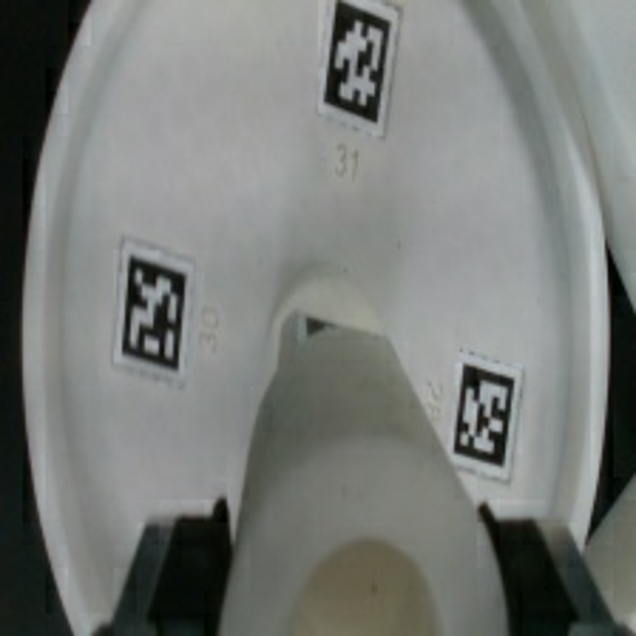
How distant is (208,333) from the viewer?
15.9 cm

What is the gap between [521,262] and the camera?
6.32 inches

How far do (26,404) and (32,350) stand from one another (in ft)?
0.033

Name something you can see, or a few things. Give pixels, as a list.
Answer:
- leg (356, 469)

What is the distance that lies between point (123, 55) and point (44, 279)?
50 mm

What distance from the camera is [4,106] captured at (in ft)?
0.501

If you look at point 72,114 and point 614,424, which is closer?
point 72,114

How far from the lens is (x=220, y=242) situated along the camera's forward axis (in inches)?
6.15

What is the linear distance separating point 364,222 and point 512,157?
0.174ft

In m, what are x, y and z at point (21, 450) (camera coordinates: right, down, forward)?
(-0.110, 0.028, 0.164)

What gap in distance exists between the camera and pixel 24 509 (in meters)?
0.165

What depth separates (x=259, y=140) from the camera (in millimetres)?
154

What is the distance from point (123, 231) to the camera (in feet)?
0.507

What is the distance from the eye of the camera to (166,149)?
15.3 cm

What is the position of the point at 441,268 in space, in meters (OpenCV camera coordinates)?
(0.043, -0.009, 0.160)

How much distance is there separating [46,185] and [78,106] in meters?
0.018
